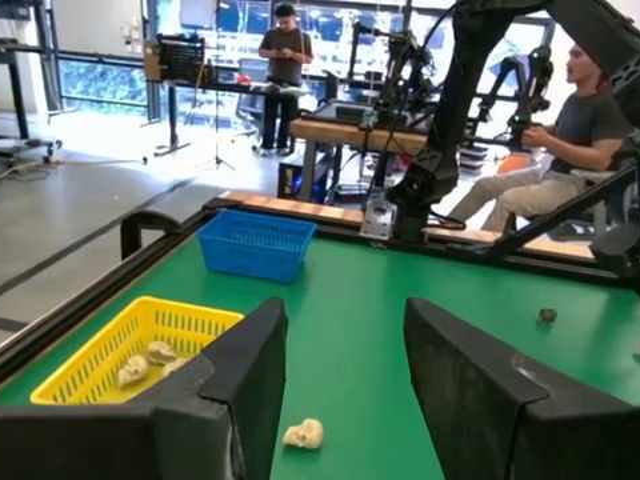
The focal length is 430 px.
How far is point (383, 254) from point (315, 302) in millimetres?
205

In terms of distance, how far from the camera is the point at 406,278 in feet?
2.166

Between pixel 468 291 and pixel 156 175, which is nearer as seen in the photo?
pixel 468 291

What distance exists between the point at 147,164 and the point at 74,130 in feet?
3.391

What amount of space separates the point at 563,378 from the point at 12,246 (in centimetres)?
276.0

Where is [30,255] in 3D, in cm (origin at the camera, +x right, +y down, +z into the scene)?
(-151.0, 8.0, 217.9)

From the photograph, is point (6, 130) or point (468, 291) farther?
point (6, 130)

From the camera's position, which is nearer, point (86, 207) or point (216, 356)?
point (216, 356)

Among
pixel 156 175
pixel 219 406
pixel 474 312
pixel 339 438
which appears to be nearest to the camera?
pixel 219 406

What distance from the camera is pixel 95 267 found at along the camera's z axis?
2.139m

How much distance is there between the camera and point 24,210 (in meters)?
2.693

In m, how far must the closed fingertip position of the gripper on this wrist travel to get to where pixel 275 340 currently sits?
0.029

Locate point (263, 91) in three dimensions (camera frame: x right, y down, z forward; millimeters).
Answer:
(-465, -1213, 3517)

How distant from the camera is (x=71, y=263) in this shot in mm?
2155

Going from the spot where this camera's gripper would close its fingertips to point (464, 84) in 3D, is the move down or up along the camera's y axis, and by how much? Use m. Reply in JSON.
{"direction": "up", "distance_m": 0.248}

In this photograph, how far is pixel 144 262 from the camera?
0.606 metres

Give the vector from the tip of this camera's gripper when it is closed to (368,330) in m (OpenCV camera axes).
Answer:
(0.052, 0.089, 0.414)

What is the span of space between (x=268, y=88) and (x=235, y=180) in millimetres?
797

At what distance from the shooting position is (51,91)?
4.221m

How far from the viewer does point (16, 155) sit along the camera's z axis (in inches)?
131.94

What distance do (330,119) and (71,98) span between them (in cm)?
362.1

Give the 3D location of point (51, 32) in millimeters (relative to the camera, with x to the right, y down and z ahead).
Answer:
(-2608, -2013, 4079)

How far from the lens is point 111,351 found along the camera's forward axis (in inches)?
15.00

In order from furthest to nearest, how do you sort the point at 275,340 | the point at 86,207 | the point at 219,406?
the point at 86,207, the point at 275,340, the point at 219,406

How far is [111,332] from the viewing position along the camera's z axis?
0.382 m

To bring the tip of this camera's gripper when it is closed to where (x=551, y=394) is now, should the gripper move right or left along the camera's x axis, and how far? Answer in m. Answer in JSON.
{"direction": "right", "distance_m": 0.026}

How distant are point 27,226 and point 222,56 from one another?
6.960 feet
